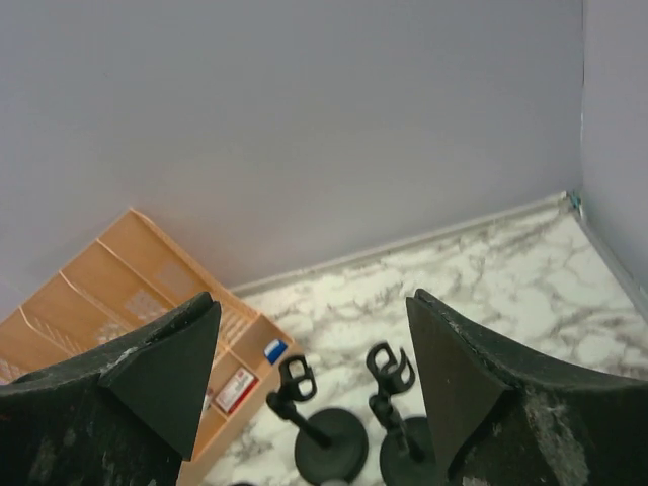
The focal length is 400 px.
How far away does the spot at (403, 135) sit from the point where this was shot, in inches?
about 25.5 inches
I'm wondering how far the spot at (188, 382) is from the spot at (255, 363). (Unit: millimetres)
about 626 millimetres
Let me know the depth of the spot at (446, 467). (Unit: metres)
about 0.102 metres
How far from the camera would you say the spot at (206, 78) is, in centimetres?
about 57.9 centimetres
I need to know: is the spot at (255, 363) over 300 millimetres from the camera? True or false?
true
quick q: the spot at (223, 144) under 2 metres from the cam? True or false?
true
